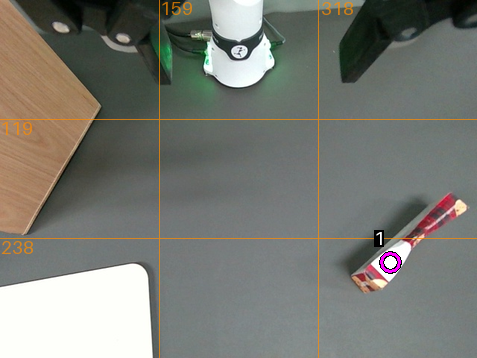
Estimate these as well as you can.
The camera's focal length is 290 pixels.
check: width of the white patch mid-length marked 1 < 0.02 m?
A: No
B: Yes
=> A
